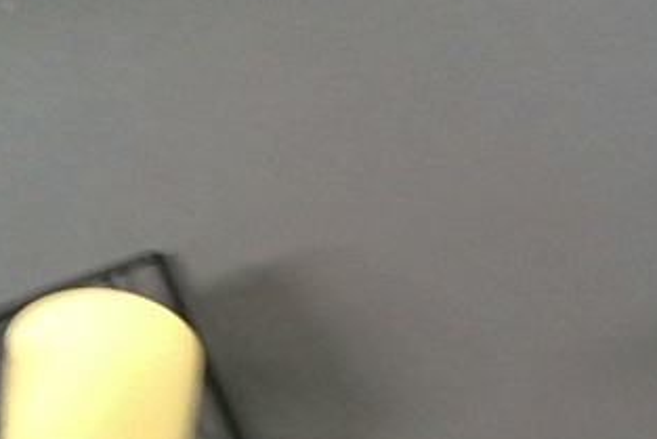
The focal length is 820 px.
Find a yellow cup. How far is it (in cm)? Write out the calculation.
Position in the image: (103, 366)
Endpoints: (1, 422), (192, 435)
Size in pixels = √((192 − 1)² + (435 − 422)²) = 191 px
Physical size ≈ 6.7 cm
Depth = focal length × physical size ÷ size in pixels = 820 × 6.7 ÷ 191 = 28.8 cm
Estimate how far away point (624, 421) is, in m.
0.447
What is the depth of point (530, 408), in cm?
44.2
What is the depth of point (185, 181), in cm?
39.8
